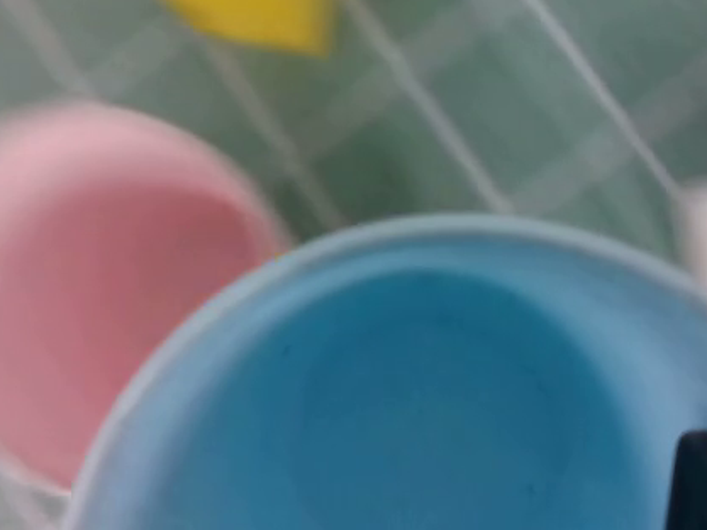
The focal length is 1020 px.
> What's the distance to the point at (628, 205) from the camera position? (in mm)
roughly 288 mm
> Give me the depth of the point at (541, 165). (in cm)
roughly 29 cm
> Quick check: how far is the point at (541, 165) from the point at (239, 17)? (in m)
roughly 0.09 m
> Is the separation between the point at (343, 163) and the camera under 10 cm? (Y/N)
N
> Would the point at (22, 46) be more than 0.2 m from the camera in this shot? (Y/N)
Y
